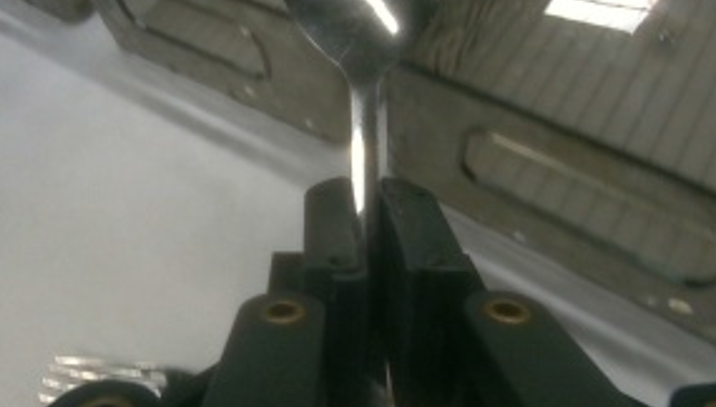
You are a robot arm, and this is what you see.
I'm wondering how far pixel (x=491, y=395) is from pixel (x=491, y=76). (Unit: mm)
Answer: 217 millimeters
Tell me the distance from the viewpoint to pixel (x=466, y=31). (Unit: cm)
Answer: 24.0 centimeters
